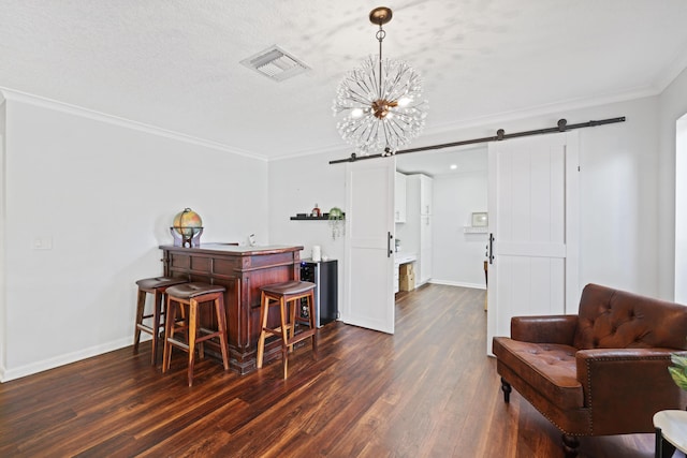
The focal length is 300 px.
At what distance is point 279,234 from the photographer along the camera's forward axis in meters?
5.00

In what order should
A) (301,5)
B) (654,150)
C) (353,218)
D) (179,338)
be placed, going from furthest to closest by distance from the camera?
(353,218) → (179,338) → (654,150) → (301,5)

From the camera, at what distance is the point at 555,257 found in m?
2.88

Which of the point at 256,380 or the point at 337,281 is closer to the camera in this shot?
the point at 256,380

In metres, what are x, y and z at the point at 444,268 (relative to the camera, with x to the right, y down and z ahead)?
(2.26, 0.89, 6.77)

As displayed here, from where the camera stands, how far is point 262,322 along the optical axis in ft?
9.40

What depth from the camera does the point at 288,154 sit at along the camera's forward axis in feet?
15.9

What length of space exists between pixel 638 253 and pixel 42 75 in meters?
5.03

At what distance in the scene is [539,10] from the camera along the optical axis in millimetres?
1620

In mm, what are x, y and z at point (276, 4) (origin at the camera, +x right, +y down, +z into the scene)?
(-349, -1168, 1580)

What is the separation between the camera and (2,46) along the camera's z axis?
196 cm

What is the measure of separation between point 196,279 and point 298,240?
5.84 ft

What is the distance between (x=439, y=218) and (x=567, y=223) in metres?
4.05

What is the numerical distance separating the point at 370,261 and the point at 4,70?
373 centimetres

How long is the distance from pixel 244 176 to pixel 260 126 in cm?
136

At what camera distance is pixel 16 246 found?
2678 mm

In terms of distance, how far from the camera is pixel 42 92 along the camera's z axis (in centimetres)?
264

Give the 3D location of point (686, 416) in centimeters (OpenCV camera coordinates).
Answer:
(148, 81, 131)

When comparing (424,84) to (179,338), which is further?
(179,338)

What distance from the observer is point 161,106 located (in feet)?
9.75

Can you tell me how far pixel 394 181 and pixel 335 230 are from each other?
113 cm

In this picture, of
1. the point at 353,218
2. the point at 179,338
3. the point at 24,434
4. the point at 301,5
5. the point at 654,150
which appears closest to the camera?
the point at 301,5

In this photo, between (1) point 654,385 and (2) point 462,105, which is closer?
(1) point 654,385
